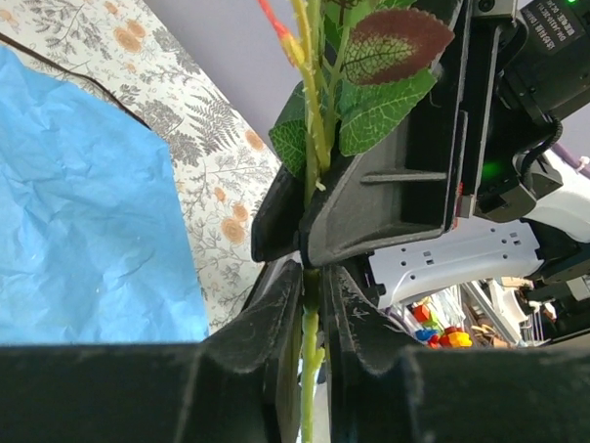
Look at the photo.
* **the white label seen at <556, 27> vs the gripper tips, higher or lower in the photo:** higher
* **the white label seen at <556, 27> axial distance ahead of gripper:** 0.12 metres
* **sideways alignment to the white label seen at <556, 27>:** 0.12 metres to the right
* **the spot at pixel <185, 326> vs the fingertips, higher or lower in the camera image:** lower
